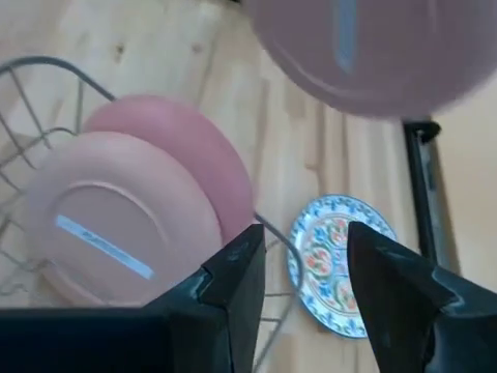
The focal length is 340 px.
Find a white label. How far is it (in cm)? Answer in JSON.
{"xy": [67, 224], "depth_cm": 28.7}
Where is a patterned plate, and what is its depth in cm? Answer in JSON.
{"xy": [318, 237], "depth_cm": 48.4}
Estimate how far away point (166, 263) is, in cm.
28.0
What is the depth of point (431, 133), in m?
0.68
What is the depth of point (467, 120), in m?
0.79
